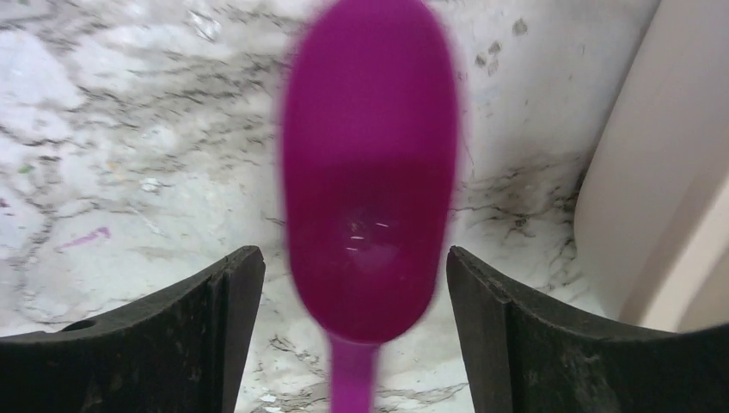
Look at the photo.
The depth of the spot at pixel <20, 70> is 137 mm.
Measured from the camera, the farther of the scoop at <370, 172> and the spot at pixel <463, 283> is the scoop at <370, 172>.
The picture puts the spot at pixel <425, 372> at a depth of 215 mm.
